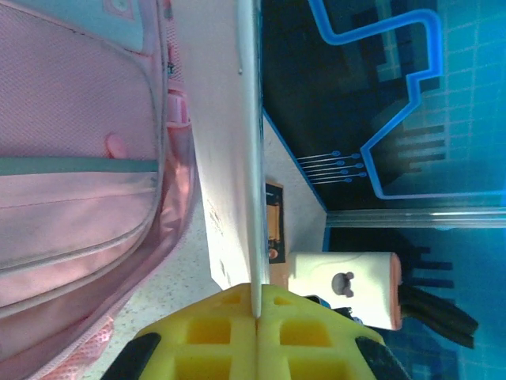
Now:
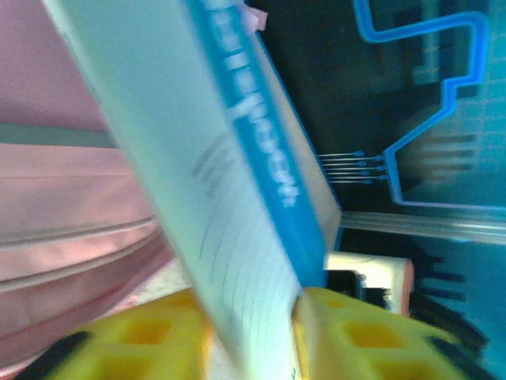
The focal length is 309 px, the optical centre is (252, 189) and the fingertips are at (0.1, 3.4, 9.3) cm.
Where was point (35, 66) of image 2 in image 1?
out of view
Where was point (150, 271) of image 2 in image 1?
[123, 293]
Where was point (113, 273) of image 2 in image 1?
[84, 298]
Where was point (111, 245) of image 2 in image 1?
[81, 269]
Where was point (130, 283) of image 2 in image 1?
[104, 306]
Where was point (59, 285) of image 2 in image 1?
[27, 316]
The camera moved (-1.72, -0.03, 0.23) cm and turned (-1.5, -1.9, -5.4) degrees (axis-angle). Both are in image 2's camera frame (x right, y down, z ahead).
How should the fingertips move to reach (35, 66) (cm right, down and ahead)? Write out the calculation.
Same point in image 1: out of view, so can't triangulate
Depth ≈ 17.3 cm
Right of the camera ≈ -12.3 cm
Down from the camera ≈ -7.0 cm
Offset = (right, down, depth) - fingertips = (-12.3, -7.0, 17.3) - (0.1, 3.4, 9.3) = (-12.4, -10.4, 8.0) cm
Is that point where the fingertips would close? no
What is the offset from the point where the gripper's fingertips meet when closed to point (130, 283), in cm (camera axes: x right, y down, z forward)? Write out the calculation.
Same point in image 1: (104, 306)
Lens distortion: small
With the camera's turn undone = (104, 306) rotated by (1.5, 1.9, 5.4) degrees = (108, 282)
Parallax in x = 108 - 130 = -22 px
Pixels from centre = 108 - 252 = -144 px
Depth = (focal length * move right - pixels from centre * move ahead) / parallax = (309 * (-1.72) - (-144) * 0.23) / (-22) = (-531.48 - (-33.12)) / (-22) = -498.36 / (-22) = 22.7 cm
Right of the camera = (x - centre x) * depth / focal length = (130 - 252) * 22.7 / 309 = -9.0 cm
Down from the camera = (y - centre y) * depth / focal length = (283 - 189) * 22.7 / 309 = 6.9 cm
Offset = (right, down, depth) - fingertips = (-9.0, 6.9, 22.7) - (0.1, 3.4, 9.3) = (-9.1, 3.5, 13.4) cm
Is that point where the fingertips would close? no
